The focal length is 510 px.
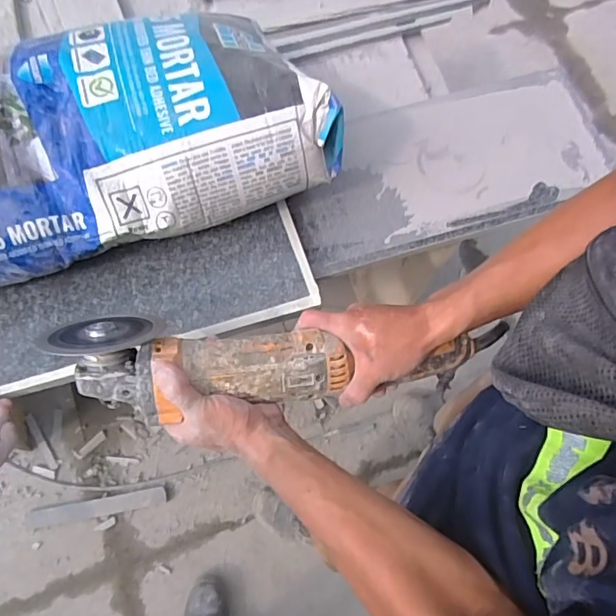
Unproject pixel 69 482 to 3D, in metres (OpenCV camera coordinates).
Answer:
(-0.586, 0.433, 1.181)

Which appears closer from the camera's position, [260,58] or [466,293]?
[466,293]

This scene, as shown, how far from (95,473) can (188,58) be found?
1018mm

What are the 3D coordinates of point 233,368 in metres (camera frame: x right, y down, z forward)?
(-0.067, 0.056, 0.442)

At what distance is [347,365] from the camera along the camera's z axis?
1.531 feet

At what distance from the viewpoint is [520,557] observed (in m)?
0.35

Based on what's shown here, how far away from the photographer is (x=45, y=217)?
501 mm

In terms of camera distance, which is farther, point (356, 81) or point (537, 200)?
point (356, 81)

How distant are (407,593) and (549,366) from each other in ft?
0.61

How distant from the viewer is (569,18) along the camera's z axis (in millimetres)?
1805

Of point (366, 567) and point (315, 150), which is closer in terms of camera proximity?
point (366, 567)

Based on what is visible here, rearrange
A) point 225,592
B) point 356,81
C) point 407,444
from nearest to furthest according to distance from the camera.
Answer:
point 356,81 < point 225,592 < point 407,444

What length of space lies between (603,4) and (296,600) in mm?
2059

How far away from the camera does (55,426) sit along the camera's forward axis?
1225 mm

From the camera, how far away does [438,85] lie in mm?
767

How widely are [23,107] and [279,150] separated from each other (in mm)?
256

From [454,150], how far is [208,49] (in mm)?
336

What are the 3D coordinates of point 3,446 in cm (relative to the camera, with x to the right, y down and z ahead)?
(-31.9, 14.6, 50.2)

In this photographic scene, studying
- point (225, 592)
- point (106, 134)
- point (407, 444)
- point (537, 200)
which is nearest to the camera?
point (106, 134)

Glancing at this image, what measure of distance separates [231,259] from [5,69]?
296 millimetres

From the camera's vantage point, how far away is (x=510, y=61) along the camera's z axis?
1743 mm

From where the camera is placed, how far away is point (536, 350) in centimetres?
31.0

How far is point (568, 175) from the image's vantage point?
696 mm
